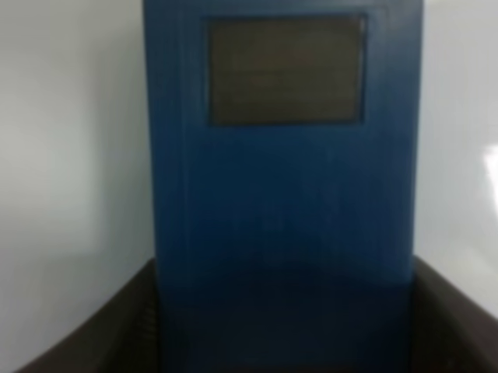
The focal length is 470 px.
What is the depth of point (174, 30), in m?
0.090
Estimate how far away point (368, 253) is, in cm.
9.7
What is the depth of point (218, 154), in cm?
9.4
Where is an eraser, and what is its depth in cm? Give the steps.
Position in the image: (284, 193)
Endpoints: (153, 186), (414, 186)
Span in the image = 414 - 153 = 261 px
Actual span ~ 5.2 cm
Depth = focal length * actual span / span in the image = 470 * 5.2 / 261 = 9.4 cm
